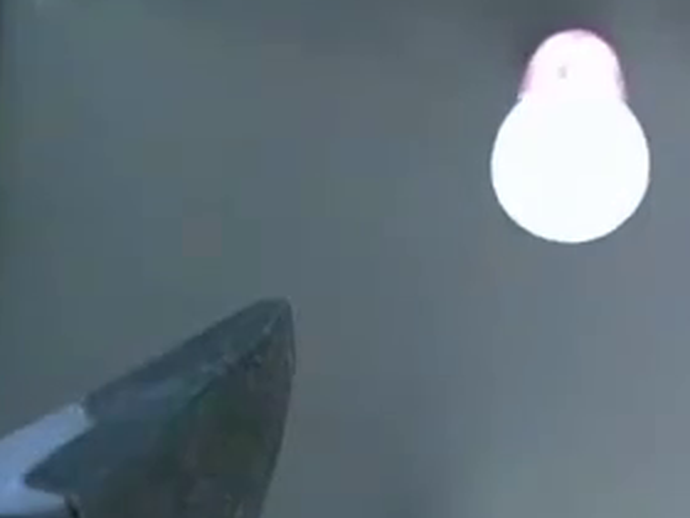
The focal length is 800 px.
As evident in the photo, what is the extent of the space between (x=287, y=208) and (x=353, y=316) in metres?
0.040

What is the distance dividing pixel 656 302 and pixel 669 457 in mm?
59

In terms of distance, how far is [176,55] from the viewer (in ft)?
0.721

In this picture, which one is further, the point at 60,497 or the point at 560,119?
the point at 560,119

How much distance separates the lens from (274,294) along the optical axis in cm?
25.1

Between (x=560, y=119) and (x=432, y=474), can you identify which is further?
(x=432, y=474)

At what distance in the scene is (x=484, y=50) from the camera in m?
0.198

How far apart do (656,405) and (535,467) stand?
1.82 inches

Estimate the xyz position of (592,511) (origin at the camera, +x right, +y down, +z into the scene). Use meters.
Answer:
(0.084, 0.085, 0.266)

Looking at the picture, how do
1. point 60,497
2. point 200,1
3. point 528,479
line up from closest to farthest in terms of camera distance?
1. point 60,497
2. point 200,1
3. point 528,479

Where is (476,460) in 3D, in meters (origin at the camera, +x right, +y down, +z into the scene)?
(0.044, 0.066, 0.266)

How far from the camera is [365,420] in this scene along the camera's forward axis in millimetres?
268

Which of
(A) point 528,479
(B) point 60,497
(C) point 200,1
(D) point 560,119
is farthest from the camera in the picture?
(A) point 528,479

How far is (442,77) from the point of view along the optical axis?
204mm

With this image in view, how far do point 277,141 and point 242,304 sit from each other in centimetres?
5.7

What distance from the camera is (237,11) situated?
0.209m

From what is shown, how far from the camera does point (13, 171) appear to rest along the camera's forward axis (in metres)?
0.251

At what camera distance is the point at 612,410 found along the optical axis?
0.244 m

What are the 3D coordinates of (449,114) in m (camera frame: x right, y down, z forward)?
(0.028, -0.038, 0.209)

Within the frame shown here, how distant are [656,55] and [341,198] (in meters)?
0.095

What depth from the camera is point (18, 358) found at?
28.9 centimetres

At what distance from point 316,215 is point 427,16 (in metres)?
0.067
